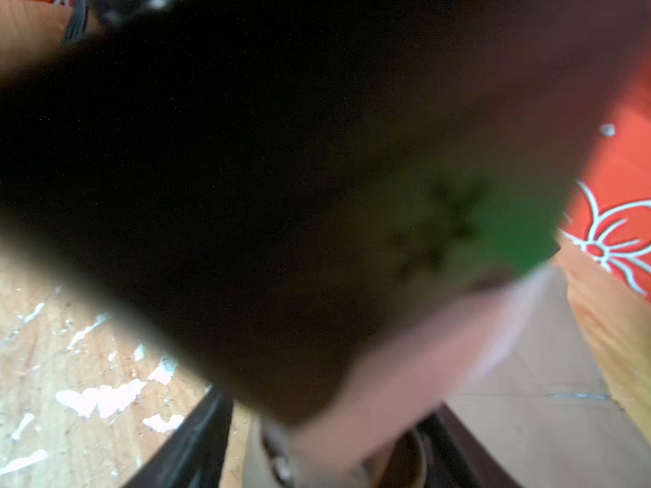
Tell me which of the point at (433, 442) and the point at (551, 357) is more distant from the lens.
The point at (551, 357).
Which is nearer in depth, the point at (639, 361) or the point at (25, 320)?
The point at (25, 320).
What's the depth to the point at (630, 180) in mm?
424mm.
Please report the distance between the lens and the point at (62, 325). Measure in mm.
160mm.
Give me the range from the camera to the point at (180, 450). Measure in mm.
62mm.
